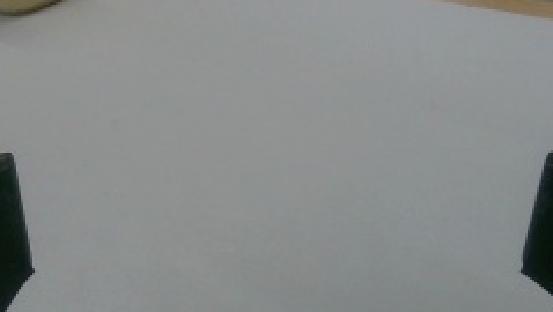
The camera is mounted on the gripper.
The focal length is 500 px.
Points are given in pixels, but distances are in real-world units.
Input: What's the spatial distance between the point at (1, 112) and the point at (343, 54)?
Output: Looks like 0.211 m.
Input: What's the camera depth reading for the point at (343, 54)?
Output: Around 0.332 m.
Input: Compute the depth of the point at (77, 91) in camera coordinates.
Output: Close to 0.294 m.
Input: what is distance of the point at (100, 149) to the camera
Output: It's 0.246 m away.
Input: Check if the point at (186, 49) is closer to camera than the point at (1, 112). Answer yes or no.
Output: no
